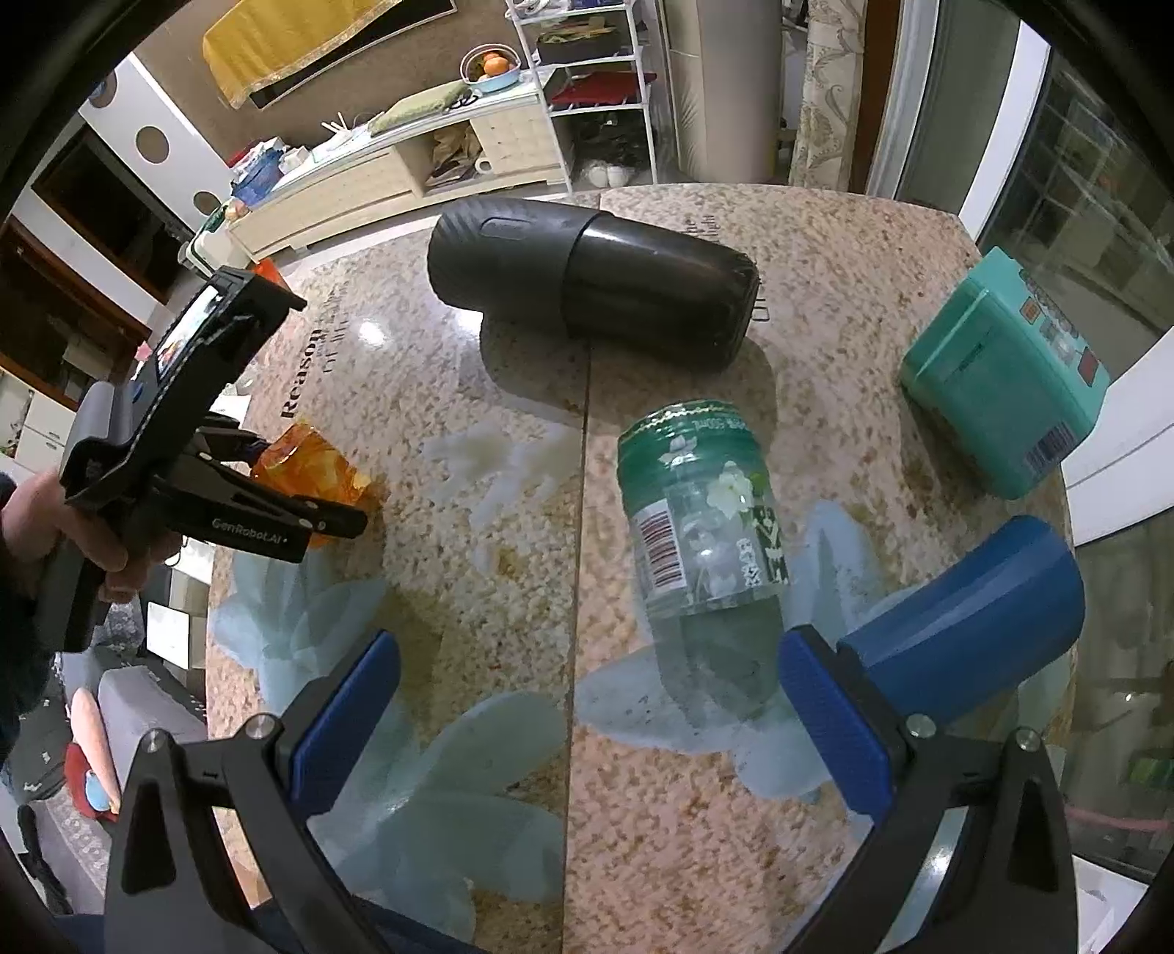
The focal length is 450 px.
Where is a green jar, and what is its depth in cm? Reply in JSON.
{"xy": [695, 481], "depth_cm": 16.1}
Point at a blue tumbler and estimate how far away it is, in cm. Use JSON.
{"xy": [955, 630], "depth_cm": 12.9}
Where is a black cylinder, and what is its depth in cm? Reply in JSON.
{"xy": [572, 269], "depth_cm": 19.7}
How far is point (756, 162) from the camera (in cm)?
109.1
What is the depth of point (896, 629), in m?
0.145
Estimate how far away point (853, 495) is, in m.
0.207
